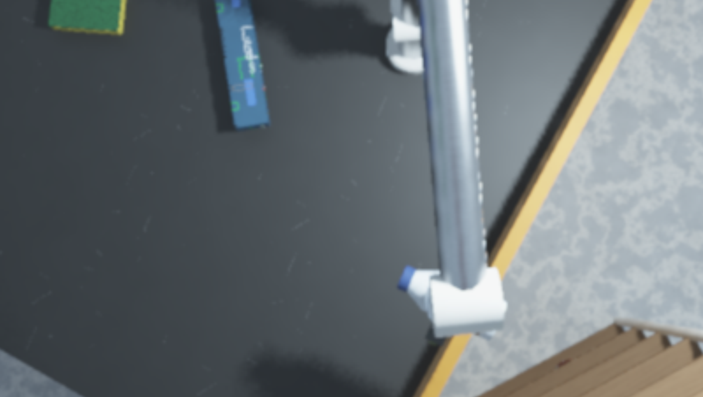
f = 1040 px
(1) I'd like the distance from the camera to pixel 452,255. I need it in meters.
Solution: 1.01 meters.
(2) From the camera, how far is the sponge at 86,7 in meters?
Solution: 1.56 meters.
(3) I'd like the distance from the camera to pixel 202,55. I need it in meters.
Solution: 1.58 meters.
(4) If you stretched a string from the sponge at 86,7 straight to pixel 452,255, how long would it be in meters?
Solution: 0.81 meters.
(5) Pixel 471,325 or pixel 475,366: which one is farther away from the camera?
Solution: Pixel 475,366.
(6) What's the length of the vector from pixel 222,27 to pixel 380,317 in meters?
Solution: 0.48 meters.
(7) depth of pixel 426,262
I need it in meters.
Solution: 1.55 meters.
